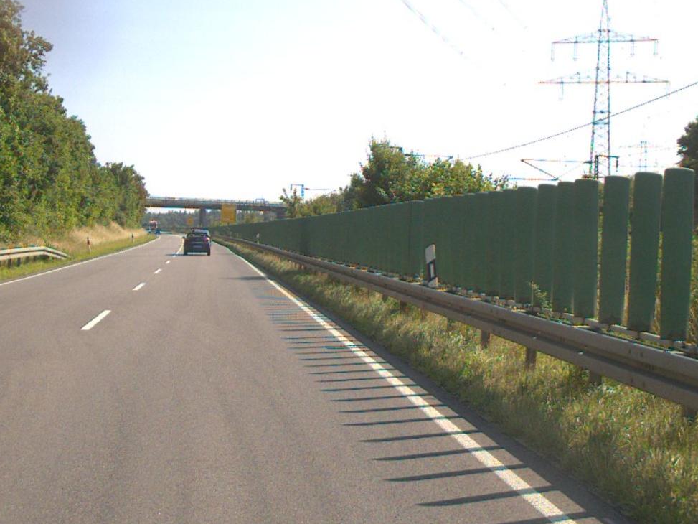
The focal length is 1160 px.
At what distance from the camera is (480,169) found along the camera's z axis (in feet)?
92.1

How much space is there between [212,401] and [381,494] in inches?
142

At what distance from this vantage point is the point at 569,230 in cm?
1134

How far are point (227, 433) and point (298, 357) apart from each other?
5379 millimetres

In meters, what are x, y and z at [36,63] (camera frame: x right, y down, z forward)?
(-16.22, -9.81, 58.84)

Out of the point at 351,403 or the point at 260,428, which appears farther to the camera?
the point at 351,403

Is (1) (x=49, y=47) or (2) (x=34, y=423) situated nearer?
(2) (x=34, y=423)

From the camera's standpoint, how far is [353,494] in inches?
263

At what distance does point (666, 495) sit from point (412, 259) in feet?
41.0

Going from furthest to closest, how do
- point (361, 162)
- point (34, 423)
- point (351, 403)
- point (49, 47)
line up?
point (49, 47) → point (361, 162) → point (351, 403) → point (34, 423)

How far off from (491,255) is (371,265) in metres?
9.90

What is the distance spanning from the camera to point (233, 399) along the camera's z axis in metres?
10.4

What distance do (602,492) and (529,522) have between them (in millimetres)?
1012

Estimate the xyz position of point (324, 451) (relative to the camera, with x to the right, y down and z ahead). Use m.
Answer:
(-0.17, 1.25, 8.08)

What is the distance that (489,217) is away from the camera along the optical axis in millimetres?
14270

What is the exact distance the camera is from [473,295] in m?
15.5

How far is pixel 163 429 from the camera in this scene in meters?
8.72

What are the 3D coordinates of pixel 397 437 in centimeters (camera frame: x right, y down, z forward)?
(35, 125, 876)

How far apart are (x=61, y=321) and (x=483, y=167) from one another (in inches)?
646

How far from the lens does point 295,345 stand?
1535cm

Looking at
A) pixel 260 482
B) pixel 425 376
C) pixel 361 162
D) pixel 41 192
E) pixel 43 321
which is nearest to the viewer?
pixel 260 482

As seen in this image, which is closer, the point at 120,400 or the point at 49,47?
the point at 120,400

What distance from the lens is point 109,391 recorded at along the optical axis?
420 inches
